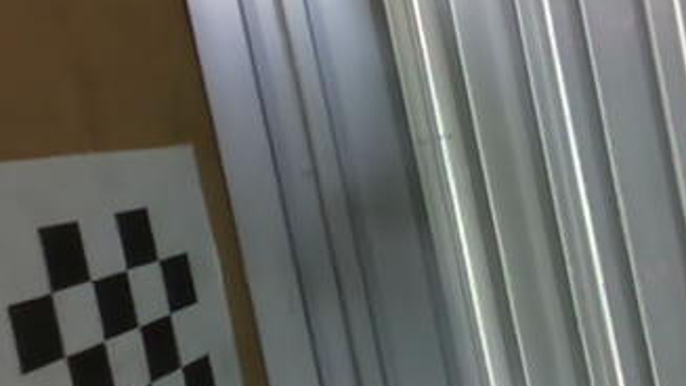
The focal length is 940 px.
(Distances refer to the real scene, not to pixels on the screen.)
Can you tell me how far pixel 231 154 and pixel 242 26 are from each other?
0.079 m

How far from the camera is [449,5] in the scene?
586mm

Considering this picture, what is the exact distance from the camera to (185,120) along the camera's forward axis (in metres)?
0.562

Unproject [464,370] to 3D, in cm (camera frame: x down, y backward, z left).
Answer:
(11.2, -59.3, -7.7)

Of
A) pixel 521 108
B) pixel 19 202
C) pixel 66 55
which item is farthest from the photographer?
pixel 521 108

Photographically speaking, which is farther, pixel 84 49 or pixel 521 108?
pixel 521 108

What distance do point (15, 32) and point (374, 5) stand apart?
0.229 m

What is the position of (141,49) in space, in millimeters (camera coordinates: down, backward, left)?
(-80, -534, 112)

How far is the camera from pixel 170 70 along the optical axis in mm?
558

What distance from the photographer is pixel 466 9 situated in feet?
1.921

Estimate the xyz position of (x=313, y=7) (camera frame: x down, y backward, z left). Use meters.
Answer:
(-0.115, -0.588, 0.018)

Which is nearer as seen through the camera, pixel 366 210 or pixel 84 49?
pixel 84 49

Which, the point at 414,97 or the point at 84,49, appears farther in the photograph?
the point at 414,97

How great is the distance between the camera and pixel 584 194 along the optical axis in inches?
23.16

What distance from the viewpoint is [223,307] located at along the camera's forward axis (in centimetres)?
56.1

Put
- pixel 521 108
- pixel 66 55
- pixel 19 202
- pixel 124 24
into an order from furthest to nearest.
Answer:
pixel 521 108
pixel 124 24
pixel 66 55
pixel 19 202

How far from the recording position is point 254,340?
59.1 centimetres

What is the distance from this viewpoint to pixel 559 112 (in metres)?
0.587

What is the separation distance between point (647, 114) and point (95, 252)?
342 mm

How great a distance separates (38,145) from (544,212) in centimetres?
30.7

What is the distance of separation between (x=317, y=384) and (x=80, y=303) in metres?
0.196

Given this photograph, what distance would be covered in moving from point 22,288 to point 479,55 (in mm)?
310

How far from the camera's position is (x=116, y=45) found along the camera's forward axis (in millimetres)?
510
